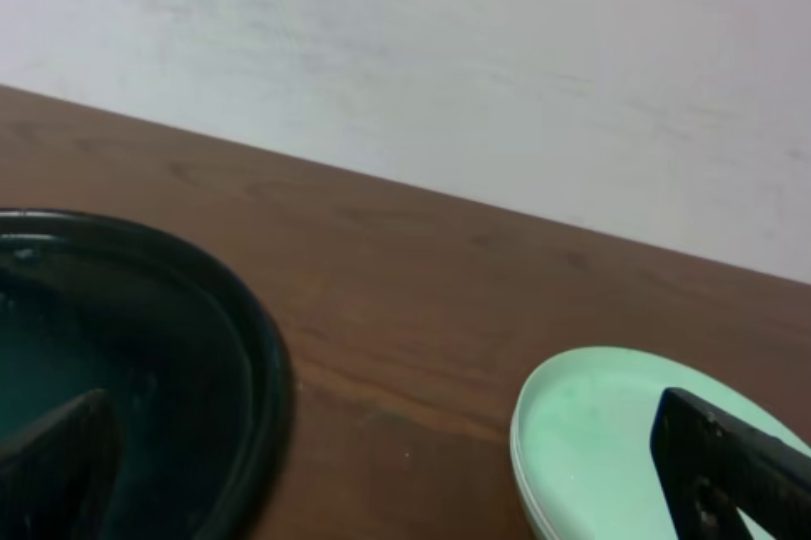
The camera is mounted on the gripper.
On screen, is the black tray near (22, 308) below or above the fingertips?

above

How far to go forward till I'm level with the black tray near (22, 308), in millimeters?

about 222mm

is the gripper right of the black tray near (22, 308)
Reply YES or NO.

YES

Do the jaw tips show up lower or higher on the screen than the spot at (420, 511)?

higher

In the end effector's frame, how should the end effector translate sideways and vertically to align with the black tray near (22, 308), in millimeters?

left by 231mm / down by 113mm

